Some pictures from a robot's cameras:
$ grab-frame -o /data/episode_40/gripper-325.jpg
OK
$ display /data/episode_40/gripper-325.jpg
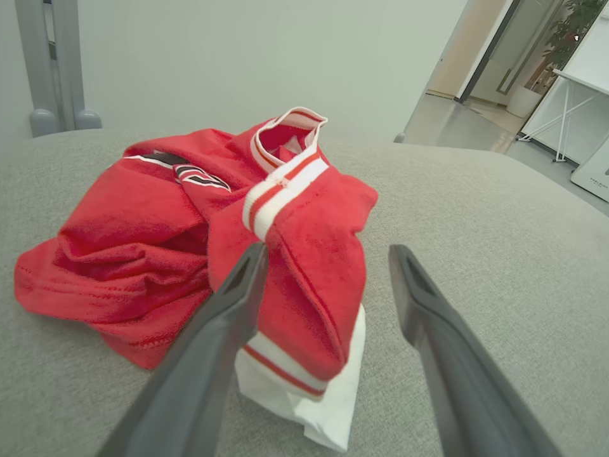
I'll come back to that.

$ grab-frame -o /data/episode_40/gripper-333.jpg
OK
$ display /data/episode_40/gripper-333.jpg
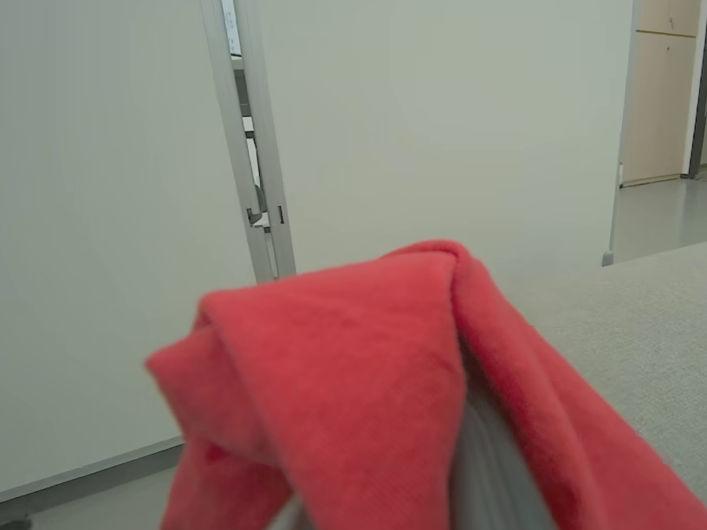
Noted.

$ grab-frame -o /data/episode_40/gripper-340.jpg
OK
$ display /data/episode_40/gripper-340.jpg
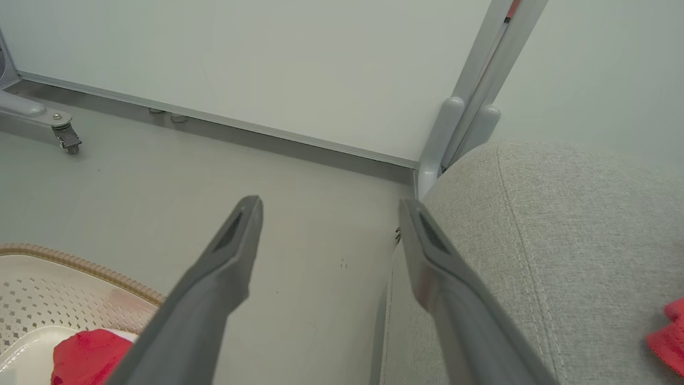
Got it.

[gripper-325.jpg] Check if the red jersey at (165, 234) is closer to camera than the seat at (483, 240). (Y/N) Y
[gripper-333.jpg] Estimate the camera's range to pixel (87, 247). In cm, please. 77.0
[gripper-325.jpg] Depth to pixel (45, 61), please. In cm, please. 50.6
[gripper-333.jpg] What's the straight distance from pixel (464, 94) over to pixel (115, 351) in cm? 86.5
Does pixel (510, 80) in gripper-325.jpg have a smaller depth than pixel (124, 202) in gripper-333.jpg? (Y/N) N
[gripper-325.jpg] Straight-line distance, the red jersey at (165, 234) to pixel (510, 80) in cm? 476.7
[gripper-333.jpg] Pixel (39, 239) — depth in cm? 74.5
